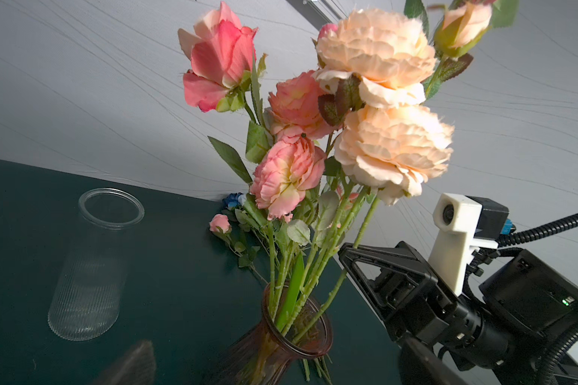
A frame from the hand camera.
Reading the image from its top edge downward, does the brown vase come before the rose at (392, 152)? no
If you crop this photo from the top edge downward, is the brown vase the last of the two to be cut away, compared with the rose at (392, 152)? yes
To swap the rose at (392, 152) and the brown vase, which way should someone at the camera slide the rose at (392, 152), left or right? left
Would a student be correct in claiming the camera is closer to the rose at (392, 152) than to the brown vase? yes
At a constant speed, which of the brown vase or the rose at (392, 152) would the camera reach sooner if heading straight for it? the rose
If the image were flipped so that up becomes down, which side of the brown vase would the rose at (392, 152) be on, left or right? right
